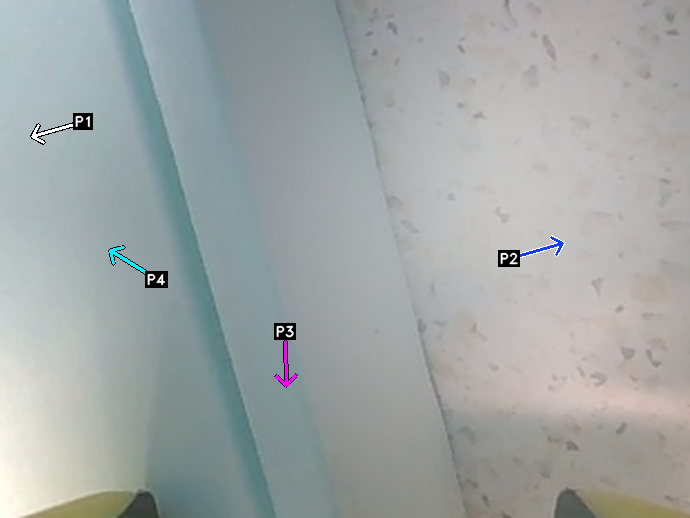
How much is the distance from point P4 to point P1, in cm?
1.5 cm
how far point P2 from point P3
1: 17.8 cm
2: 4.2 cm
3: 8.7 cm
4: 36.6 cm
2
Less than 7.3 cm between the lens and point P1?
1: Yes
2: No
2
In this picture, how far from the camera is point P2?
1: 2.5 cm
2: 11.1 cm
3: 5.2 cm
2
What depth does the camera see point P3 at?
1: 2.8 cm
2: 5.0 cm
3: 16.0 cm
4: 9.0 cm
4
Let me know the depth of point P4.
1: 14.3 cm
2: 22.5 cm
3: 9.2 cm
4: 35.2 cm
3
